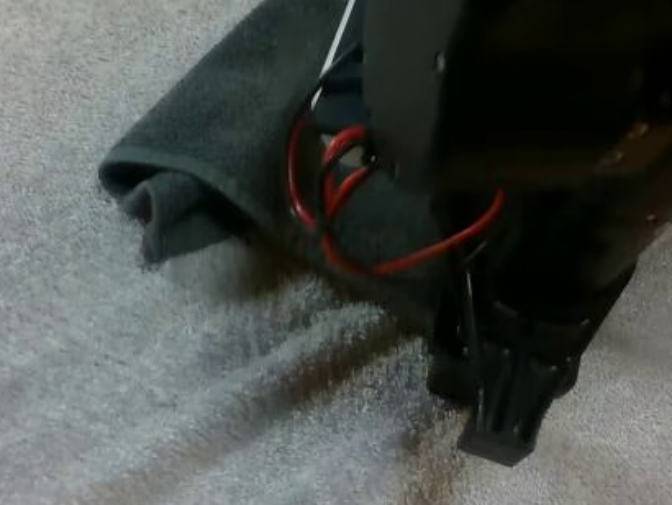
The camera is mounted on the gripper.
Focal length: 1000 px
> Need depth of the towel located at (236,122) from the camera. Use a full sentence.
The camera's distance to the towel located at (236,122) comes out to 38.4 centimeters.
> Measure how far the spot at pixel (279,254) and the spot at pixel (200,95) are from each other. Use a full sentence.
In the real scene, the spot at pixel (279,254) and the spot at pixel (200,95) are separated by 6.9 centimeters, point to point.
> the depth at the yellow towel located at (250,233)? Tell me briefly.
I don't see a yellow towel.
